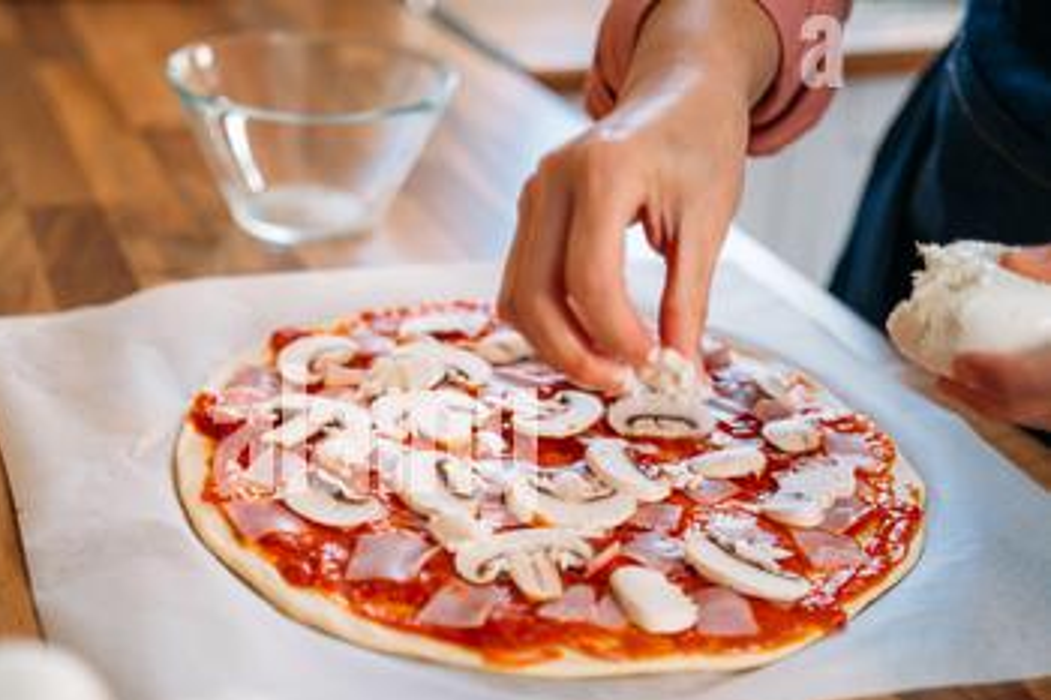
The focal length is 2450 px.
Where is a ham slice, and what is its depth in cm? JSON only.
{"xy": [460, 605], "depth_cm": 90.9}
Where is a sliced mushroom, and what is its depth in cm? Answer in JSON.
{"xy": [523, 560], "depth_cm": 92.9}
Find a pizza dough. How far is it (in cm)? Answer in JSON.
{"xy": [542, 500], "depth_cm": 97.5}
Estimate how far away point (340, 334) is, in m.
1.107
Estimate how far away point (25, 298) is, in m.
1.142
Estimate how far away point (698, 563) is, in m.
0.933
